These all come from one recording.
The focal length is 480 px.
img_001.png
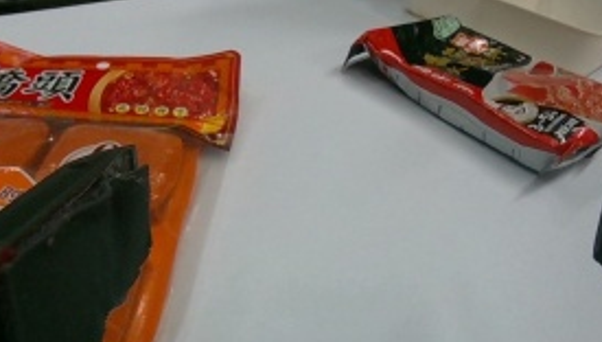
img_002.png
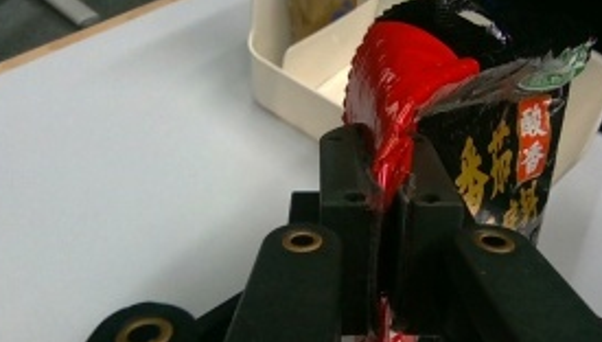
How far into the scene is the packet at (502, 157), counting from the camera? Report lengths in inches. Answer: 5.7 inches.
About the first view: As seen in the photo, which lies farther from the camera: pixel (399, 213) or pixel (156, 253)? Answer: Pixel (399, 213).
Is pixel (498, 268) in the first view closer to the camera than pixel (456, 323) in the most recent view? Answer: No.
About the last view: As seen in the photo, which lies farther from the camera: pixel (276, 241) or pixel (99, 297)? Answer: Pixel (99, 297).
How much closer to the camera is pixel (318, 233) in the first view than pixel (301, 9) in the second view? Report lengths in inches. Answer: 3.8 inches.
